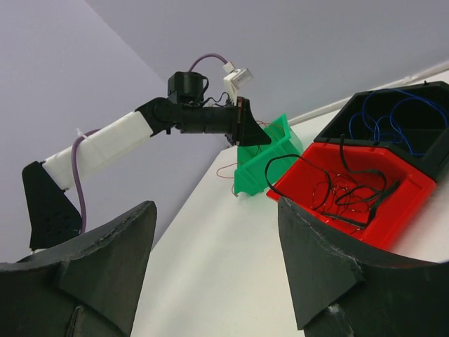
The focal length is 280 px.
[request] how far to the black bin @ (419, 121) from the fingertips
No need to be exact.
[reply] 40 cm
